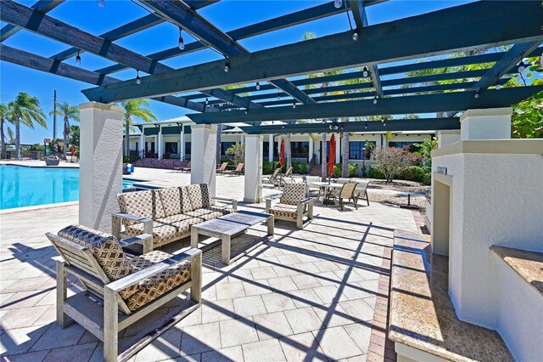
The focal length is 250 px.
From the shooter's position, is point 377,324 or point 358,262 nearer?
point 377,324

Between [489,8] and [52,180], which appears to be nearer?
[489,8]

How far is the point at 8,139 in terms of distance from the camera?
110 feet

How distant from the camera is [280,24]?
10.3ft

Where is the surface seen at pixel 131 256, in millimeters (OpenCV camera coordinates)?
(-1749, 941, 3139)

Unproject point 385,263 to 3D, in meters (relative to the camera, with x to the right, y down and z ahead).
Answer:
(1.92, 1.39, 4.22)

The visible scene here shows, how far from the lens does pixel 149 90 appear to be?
455cm

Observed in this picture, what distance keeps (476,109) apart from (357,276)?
13.7ft

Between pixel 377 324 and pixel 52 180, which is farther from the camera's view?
pixel 52 180

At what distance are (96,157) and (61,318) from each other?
9.76 ft

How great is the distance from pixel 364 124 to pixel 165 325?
801 cm

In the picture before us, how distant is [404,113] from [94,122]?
6582mm

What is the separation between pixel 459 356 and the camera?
1746mm

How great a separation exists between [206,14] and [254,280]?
354 cm

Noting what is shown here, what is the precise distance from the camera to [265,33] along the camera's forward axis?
3348 millimetres

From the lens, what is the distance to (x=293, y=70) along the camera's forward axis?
3.19m

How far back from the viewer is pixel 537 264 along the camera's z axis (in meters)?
1.75

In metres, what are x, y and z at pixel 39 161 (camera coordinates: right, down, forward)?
(-28.28, -2.43, 30.53)

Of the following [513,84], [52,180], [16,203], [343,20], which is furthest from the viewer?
[52,180]

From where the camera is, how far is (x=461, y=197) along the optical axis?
2.17 m

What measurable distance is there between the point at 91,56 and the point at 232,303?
459 cm

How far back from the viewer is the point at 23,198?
10.5 metres

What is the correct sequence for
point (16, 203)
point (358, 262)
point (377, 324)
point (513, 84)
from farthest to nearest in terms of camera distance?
point (16, 203)
point (513, 84)
point (358, 262)
point (377, 324)
